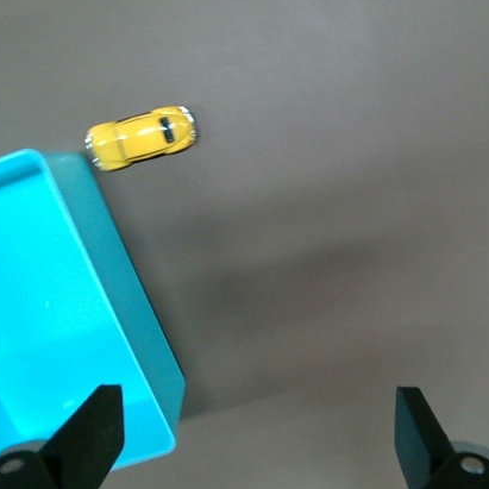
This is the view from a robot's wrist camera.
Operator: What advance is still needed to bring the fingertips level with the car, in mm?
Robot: 314
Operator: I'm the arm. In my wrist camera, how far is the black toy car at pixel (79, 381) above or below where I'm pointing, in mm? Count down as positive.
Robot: not in the image
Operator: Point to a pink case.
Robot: not in view
